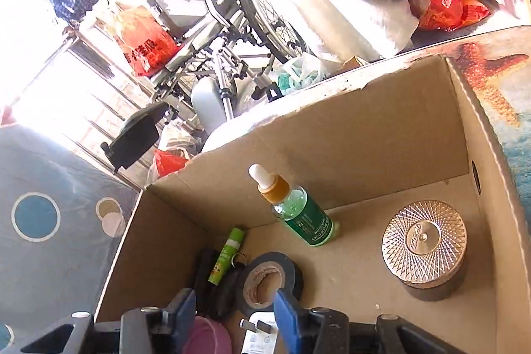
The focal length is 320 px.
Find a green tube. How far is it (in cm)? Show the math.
Position in the image: (236, 235)
Opposite edges: (212, 283), (240, 229)
Size in pixels = sqrt((240 - 212)**2 + (283 - 229)**2) = 61 px
Real size ~ 6.9 cm
Distance from the camera = focal length * real size / size in pixels = 320 * 6.9 / 61 = 36.2 cm
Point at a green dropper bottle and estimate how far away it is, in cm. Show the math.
Position in the image: (292, 205)
Opposite edges: (277, 217), (302, 188)
Size in pixels = sqrt((302 - 277)**2 + (217 - 188)**2) = 38 px
Real size ~ 3.2 cm
Distance from the camera = focal length * real size / size in pixels = 320 * 3.2 / 38 = 26.9 cm
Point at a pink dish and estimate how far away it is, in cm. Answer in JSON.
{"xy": [206, 351], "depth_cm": 30.7}
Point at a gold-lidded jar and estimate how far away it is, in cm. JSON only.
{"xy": [426, 237], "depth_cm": 17.3}
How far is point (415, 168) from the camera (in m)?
0.22
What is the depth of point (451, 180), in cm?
21.7
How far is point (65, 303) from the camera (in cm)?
121.1
